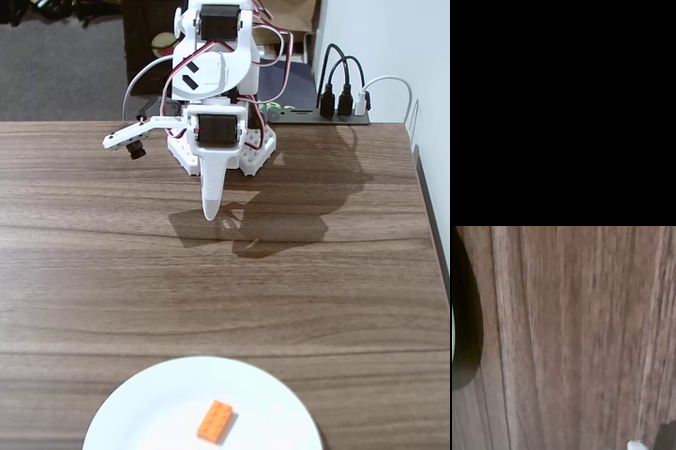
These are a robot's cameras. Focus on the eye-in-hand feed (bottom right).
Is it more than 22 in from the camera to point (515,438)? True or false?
false

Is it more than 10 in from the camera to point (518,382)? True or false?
false

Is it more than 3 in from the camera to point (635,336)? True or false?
true

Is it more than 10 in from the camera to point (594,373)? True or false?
false

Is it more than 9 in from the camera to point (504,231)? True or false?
false

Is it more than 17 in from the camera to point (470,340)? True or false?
false

